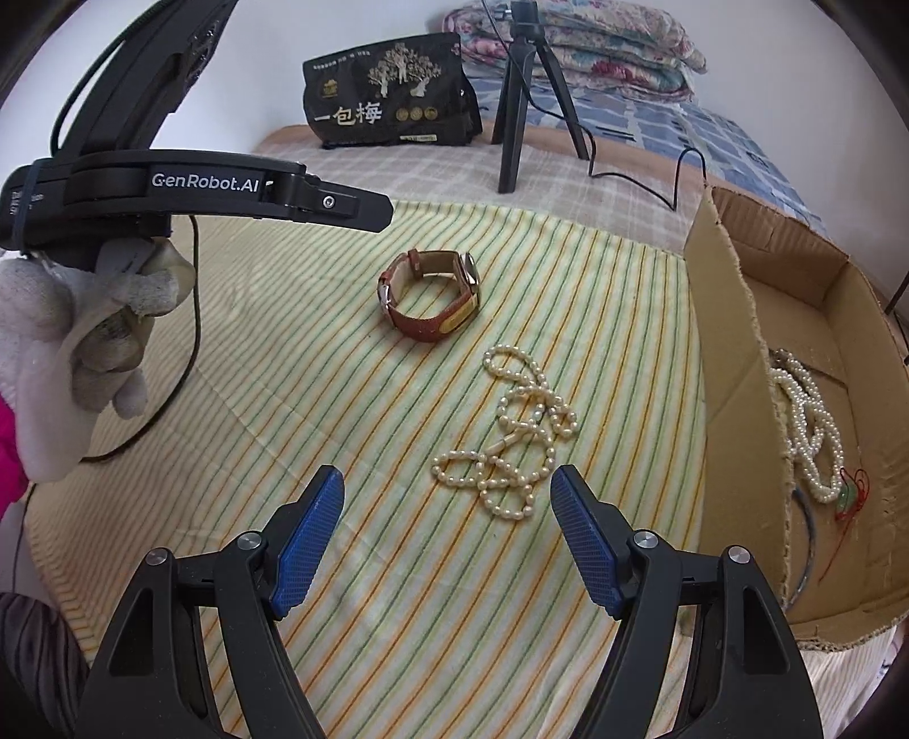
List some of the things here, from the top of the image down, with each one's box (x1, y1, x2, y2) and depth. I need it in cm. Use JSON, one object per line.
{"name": "brown leather watch", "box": [378, 250, 480, 342], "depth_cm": 20.0}
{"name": "pearl necklace", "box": [431, 344, 579, 521], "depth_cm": 14.8}

